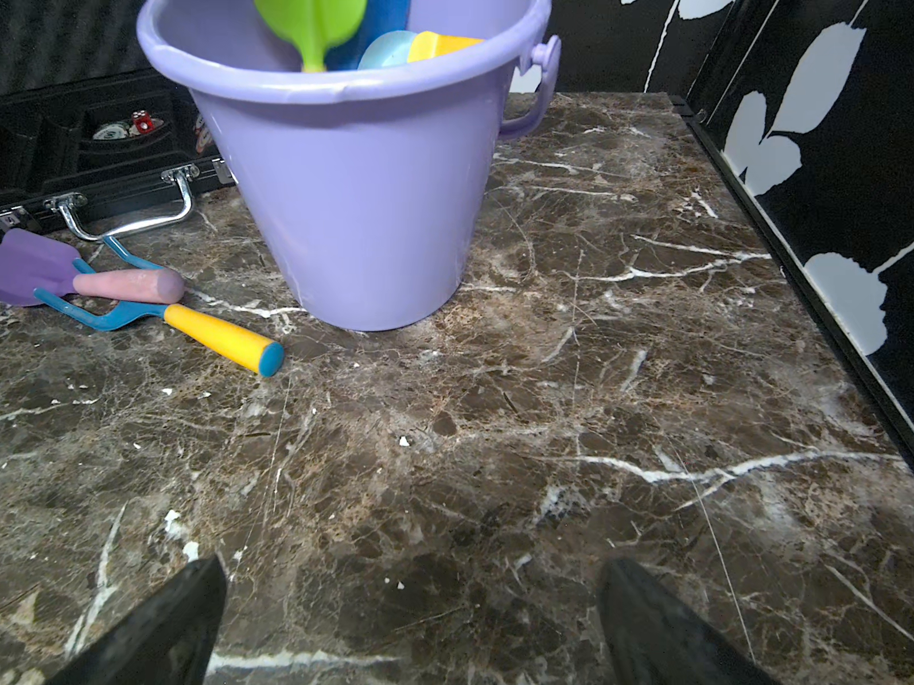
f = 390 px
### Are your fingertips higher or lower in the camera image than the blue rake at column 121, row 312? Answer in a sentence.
In the camera image, the fingertips appear lower than the blue rake at column 121, row 312.

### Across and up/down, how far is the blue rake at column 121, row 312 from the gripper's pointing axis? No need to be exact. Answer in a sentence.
Aligning the claw with the blue rake at column 121, row 312 in gripper coordinates takes 234 millimeters to the left and 24 millimeters down.

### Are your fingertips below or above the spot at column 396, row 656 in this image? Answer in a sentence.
The fingertips appear above the spot at column 396, row 656 in the image.

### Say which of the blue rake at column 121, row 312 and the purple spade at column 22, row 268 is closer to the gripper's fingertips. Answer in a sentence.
Measured against the blue rake at column 121, row 312 and the purple spade at column 22, row 268, the gripper tips sit closer to the blue rake.

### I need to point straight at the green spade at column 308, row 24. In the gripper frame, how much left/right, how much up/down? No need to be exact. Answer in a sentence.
To center the green spade at column 308, row 24 on the tool axis, the gripper moves 65 millimeters to the left and 153 millimeters up.

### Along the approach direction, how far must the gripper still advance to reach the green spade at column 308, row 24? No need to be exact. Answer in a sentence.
The axial distance from the jaws to the green spade at column 308, row 24 is 244 millimeters.

